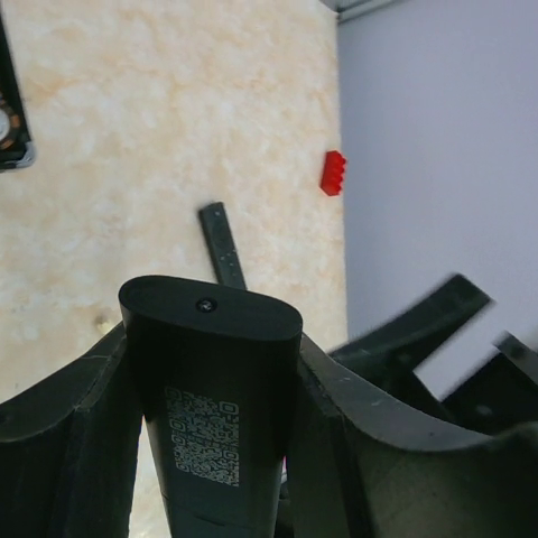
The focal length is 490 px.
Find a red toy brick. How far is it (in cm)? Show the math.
Location: (335, 163)
Endpoints: (329, 195), (336, 151)
Size in pixels = √((336 - 329)² + (195 - 151)²) = 45 px
Actual size ≈ 7.2 cm
Depth = focal length · actual size / size in pixels = 490 · 7.2 / 45 = 78.4 cm
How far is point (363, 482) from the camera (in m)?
0.063
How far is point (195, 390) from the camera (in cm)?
10.7
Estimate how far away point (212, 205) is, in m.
0.554
